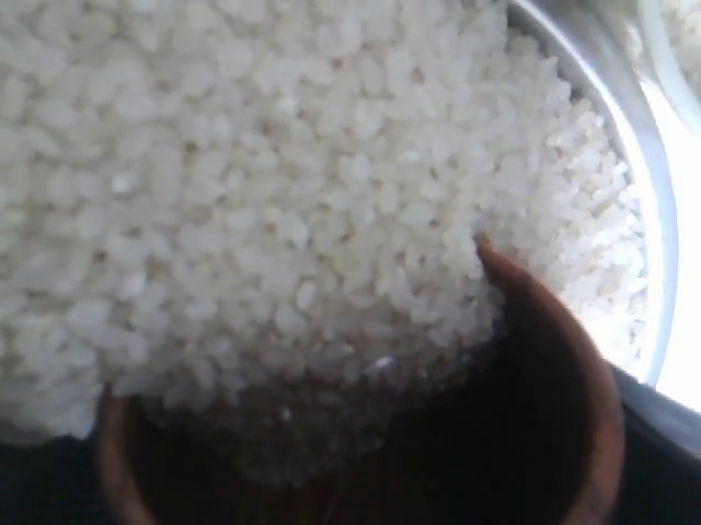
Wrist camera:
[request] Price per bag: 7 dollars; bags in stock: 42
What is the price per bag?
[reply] 7 dollars
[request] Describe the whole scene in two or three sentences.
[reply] A close-up view shows a large amount of white, rice-like grains filling most of the picture, with a shiny metal rim curving along the right side. At the bottom, a dark object with a curved reddish-brown edge sits against the grains. The background at the right is very bright, and more pale grains show in the top right corner behind a whitish curved edge.
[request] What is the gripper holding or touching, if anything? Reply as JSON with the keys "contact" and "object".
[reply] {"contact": "unclear", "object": "no gripper fingers can be clearly made out; a dark object with a reddish-brown curved edge at the bottom is touching white grains"}
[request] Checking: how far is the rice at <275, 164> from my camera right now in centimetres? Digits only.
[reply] 8.0
